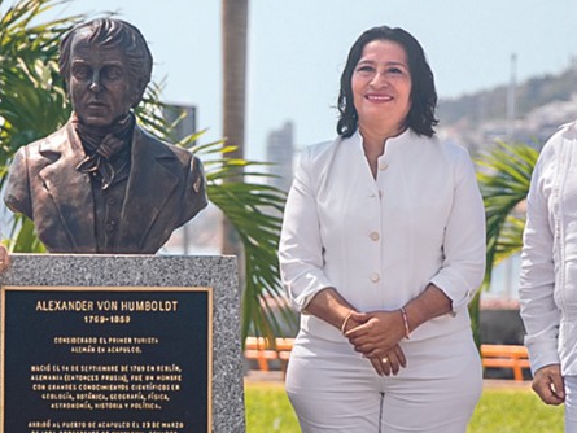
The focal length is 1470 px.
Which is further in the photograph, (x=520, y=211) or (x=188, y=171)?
(x=520, y=211)

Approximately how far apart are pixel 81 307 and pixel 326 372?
2.79 ft

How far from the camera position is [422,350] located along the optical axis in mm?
4930

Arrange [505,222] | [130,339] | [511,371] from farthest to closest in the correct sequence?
[511,371] → [505,222] → [130,339]

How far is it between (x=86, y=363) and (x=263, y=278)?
282 cm

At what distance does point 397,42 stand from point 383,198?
528 millimetres

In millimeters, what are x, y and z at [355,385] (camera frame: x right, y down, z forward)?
(224, 567, 4962)

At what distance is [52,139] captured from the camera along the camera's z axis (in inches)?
207

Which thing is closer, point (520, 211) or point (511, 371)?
point (520, 211)

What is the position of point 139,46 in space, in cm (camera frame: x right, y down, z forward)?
(-53, -60, 519)

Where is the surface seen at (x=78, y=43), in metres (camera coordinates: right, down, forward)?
(-0.74, -0.61, 5.13)

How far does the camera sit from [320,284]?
16.1ft

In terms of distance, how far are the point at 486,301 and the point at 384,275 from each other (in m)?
23.8

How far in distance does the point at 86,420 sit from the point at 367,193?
47.6 inches

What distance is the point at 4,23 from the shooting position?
7.16 meters

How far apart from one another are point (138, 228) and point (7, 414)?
799 mm

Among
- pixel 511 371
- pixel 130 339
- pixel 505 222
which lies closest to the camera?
pixel 130 339

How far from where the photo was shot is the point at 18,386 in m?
4.89

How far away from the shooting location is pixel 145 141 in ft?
17.2

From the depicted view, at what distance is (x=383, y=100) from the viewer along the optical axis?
4947 mm

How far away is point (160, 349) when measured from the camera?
492 centimetres

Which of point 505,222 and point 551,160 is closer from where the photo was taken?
point 551,160

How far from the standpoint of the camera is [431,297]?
486 cm
